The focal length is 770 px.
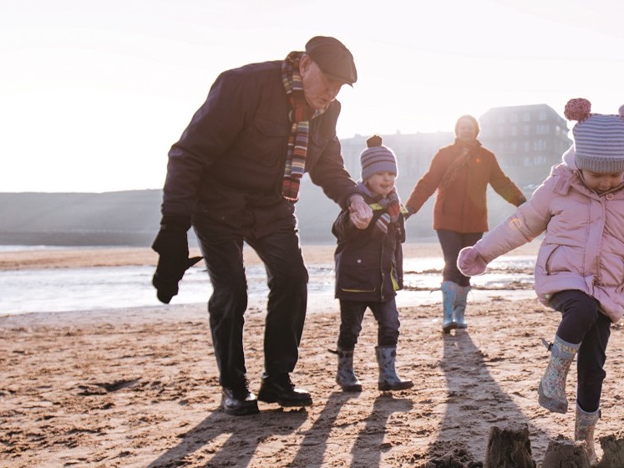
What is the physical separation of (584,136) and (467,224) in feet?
12.3

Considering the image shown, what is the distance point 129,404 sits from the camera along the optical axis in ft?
14.3

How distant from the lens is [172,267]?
141 inches

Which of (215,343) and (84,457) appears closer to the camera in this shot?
(84,457)

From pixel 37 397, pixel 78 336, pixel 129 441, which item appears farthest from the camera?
pixel 78 336

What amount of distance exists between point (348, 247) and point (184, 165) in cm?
135

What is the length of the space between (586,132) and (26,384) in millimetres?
3814

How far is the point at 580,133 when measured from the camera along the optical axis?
3028mm

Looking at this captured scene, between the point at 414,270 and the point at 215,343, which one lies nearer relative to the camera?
the point at 215,343

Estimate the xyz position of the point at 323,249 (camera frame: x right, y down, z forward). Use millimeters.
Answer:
(484, 673, 34066)

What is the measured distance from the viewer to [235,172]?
3799mm

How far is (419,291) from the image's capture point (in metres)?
11.8

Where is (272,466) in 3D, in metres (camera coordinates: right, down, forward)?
(-0.16, 0.92, 3.06)

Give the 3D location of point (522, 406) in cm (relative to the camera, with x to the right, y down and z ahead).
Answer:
(105, 86, 399)

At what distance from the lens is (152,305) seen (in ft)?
35.1

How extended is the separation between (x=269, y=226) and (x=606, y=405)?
6.16 ft

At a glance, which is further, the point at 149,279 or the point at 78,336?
the point at 149,279

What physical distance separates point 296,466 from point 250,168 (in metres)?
1.47

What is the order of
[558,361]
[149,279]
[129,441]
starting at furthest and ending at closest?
[149,279] > [129,441] > [558,361]

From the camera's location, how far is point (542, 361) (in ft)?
17.3

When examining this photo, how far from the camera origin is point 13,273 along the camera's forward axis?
22.4 m

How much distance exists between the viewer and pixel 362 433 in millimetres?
3556

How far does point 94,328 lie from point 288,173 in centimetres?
502
